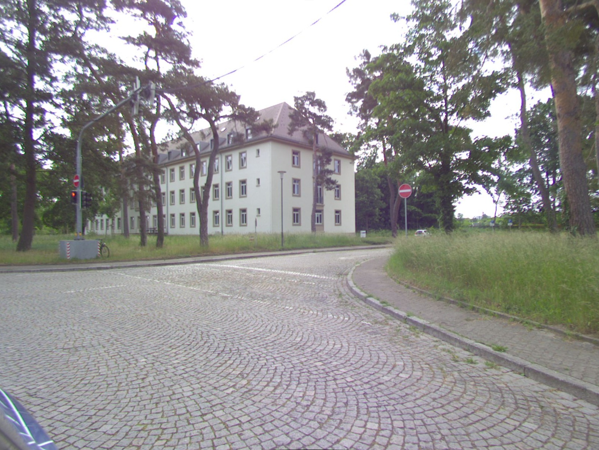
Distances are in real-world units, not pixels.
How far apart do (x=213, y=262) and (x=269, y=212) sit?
24.3 meters

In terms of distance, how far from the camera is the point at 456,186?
18247mm

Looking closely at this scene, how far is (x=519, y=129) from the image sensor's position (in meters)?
8.12

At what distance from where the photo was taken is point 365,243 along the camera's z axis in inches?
1342

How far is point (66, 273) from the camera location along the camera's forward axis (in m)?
13.8

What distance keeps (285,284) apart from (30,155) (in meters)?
21.9

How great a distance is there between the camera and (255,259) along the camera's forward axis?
20.0m

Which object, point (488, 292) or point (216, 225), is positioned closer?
point (488, 292)

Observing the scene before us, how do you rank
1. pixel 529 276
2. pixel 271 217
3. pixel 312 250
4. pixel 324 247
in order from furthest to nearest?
pixel 271 217 → pixel 324 247 → pixel 312 250 → pixel 529 276

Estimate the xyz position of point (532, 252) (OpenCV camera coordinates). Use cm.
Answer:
(484, 55, 759)

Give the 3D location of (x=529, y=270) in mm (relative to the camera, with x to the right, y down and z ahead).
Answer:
(4506, 863, 7173)

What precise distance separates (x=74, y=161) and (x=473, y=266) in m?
23.6

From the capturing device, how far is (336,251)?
26237 millimetres

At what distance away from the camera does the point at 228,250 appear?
23.6 meters

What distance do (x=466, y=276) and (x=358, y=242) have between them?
26.1 m

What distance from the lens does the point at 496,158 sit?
16.7m

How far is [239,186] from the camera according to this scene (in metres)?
47.3

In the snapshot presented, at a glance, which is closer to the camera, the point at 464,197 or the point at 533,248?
the point at 533,248

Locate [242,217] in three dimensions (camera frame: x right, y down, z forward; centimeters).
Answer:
(-722, -92, 4773)

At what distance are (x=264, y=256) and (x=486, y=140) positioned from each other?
13.3 metres

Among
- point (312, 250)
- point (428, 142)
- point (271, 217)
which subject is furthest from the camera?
point (271, 217)

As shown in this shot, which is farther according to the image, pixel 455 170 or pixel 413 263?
pixel 455 170

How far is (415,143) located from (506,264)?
1102 cm
